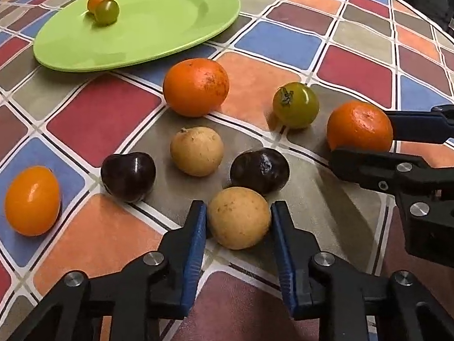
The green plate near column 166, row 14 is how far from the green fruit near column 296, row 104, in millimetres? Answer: 188 mm
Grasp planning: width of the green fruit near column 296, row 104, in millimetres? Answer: 28 mm
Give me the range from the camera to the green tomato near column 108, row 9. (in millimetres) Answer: 232 mm
